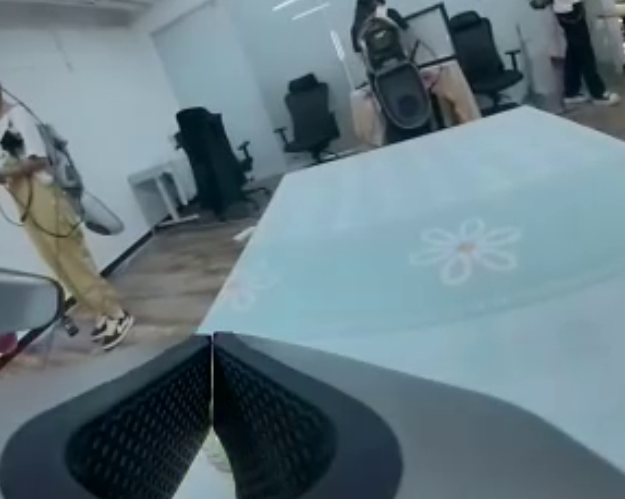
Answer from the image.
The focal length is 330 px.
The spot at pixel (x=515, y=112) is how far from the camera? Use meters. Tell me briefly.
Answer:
0.9 m or so.
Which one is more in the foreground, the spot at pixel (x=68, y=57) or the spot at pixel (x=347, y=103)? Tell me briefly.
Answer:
That's the spot at pixel (x=68, y=57).
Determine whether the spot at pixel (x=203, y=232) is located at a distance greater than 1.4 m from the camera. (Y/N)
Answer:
Y
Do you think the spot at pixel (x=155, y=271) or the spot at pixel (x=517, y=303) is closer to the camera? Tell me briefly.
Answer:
It's the spot at pixel (x=517, y=303).
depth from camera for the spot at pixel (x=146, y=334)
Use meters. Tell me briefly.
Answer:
Estimated at 1.8 m.
